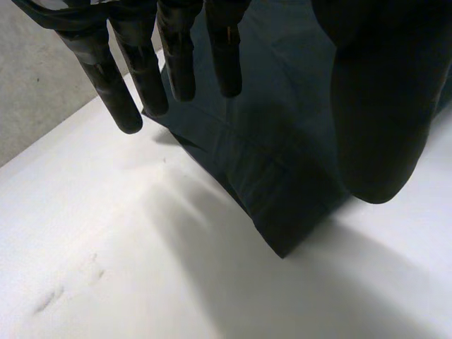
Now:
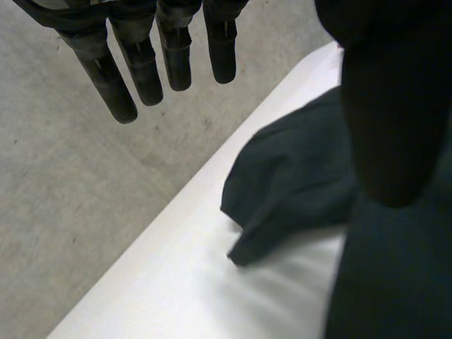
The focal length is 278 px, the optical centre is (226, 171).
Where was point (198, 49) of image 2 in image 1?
out of view
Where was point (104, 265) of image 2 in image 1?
[66, 111]
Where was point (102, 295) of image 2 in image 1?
[63, 131]
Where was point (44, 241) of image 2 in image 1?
[8, 73]
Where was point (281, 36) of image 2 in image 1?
out of view
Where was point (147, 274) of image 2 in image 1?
[104, 114]
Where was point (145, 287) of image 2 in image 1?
[100, 121]
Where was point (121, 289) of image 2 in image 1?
[80, 125]
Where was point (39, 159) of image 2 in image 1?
out of view
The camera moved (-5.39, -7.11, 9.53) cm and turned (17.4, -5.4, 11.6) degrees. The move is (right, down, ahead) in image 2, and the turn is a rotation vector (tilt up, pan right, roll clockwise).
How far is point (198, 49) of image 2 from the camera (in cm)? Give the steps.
Same point in image 1: out of view, so can't triangulate
Depth ≈ 74.2 cm
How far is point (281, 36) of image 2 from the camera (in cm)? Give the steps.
Same point in image 1: out of view, so can't triangulate
Depth ≈ 88.6 cm
